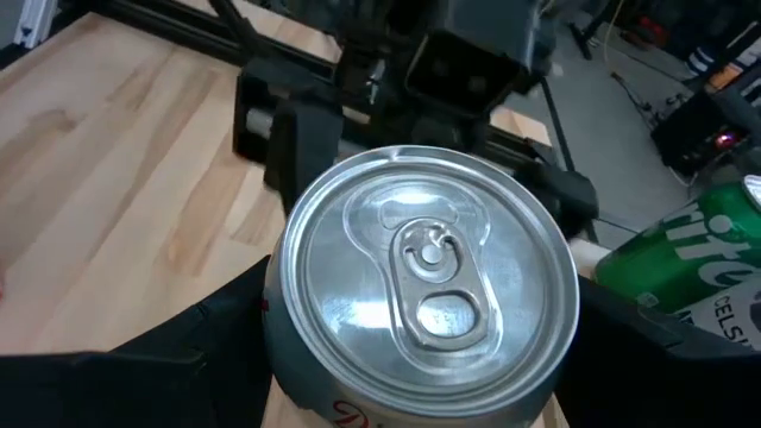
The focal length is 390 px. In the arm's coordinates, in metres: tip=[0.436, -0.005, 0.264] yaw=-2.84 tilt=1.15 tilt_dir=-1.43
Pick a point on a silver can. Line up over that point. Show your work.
Silver can: at (421, 291)
Where the gripper would land: (415, 275)
Gap right in the picture ≈ -0.014 m
Gap up in the picture ≈ -0.025 m
Picture right, in the arm's axes = (cos(yaw), sin(yaw)) = (cos(-2.84), sin(-2.84)) = (-0.955, -0.297)
Picture up, in the arm's axes = (-sin(yaw), cos(yaw)) = (0.297, -0.955)
Move = gap right × picture right + gap up × picture up = -0.014 × (-0.955, -0.297) + (-0.025) × (0.297, -0.955) = (0.006, 0.028) m
New position = tip + move = (0.436, -0.005) + (0.006, 0.028) = (0.442, 0.023) m
Length of the move = √(0.006² + 0.028²) = 0.029 m
Lined up before the move (within 0.02 m)? 0.029 ≥ 0.02, so no
